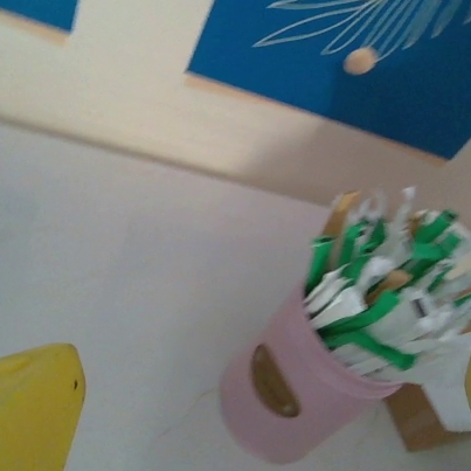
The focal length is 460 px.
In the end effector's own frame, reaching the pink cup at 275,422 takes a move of 0.003 metres to the right, 0.234 metres down and 0.168 metres forward.
